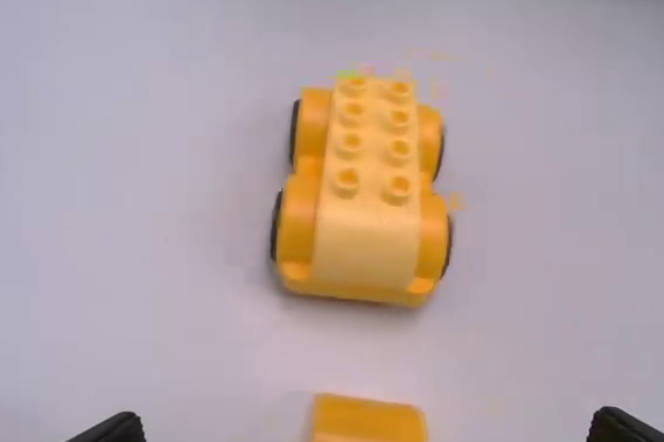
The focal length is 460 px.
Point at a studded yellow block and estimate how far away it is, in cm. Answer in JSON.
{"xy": [362, 227], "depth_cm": 14.0}
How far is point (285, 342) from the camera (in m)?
0.16
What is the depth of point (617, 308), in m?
0.18
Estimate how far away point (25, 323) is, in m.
0.15
